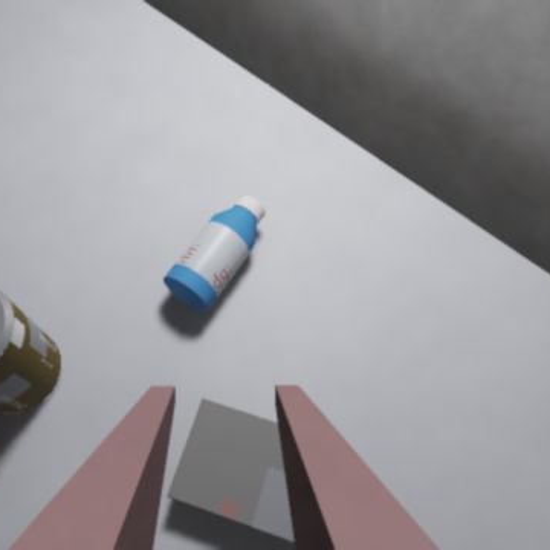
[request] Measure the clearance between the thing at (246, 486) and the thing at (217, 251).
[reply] 79 millimeters
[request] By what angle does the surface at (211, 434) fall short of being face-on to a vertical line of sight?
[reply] 0°
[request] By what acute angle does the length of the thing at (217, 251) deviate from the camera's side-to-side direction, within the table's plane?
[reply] 59°
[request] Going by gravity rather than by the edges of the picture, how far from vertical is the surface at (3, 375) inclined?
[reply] 0°
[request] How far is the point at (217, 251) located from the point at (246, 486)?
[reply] 192 millimeters
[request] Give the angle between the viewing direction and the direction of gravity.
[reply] 27°
